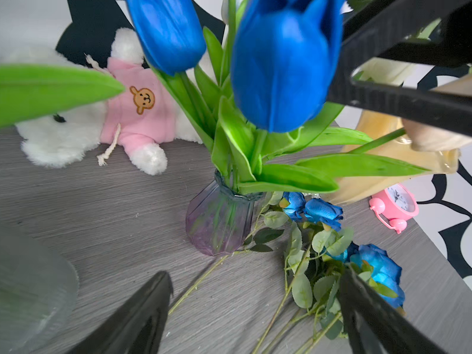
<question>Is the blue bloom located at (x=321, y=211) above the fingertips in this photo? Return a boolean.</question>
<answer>True.</answer>
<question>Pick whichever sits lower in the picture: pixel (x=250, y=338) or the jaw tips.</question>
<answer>In the picture, pixel (x=250, y=338) appears lower than the jaw tips.</answer>
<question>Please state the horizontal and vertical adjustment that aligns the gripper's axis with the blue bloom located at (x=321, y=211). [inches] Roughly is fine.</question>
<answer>The in-plane displacement from the gripper axis to the blue bloom located at (x=321, y=211) amounts to 5 inches to the right and 4 inches down.</answer>
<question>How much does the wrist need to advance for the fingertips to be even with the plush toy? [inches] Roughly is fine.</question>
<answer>Still 10 inches.</answer>
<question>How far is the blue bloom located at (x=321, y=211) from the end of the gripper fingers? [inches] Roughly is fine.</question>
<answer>Distance is 10 inches.</answer>
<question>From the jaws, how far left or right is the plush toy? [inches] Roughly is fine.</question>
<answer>That's 7 inches to the left.</answer>
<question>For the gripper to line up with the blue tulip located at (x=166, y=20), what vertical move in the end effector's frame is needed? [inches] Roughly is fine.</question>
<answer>I'd say 4 inches up.</answer>
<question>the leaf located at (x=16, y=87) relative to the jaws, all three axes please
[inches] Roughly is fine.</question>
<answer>You'd move 3 inches to the left, 3 inches up and 0 inches forward.</answer>
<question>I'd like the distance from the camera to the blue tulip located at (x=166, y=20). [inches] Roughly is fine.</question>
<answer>The camera is 4 inches from the blue tulip located at (x=166, y=20).</answer>
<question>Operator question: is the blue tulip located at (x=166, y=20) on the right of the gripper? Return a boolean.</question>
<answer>false</answer>
